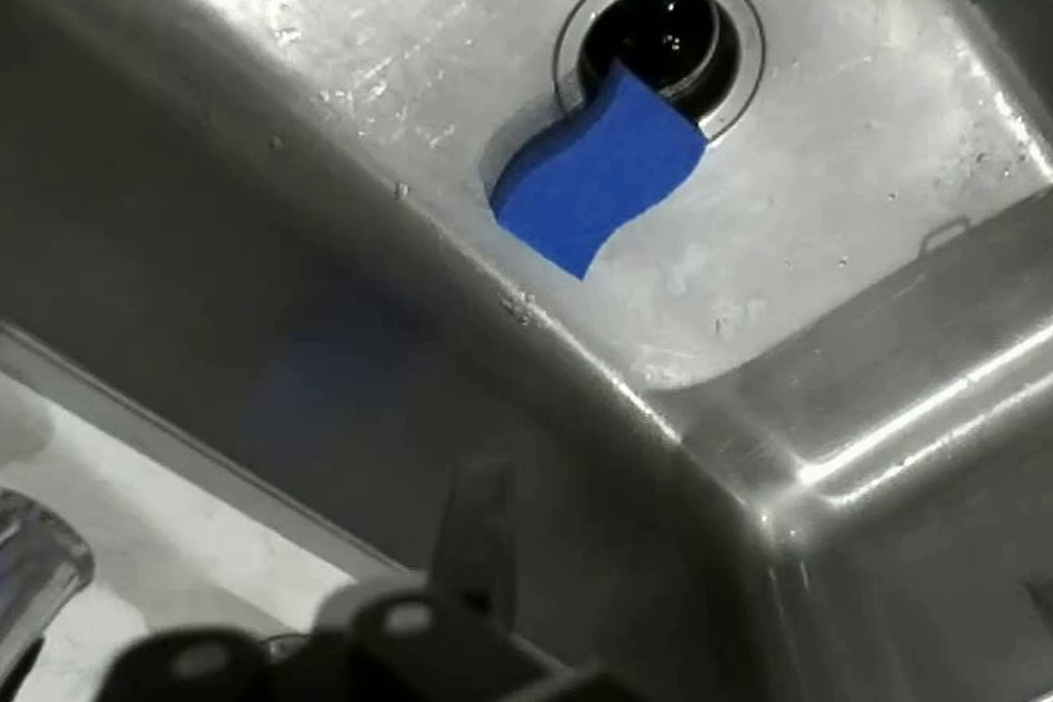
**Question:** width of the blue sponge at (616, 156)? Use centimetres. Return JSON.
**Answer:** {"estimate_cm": 6.9}

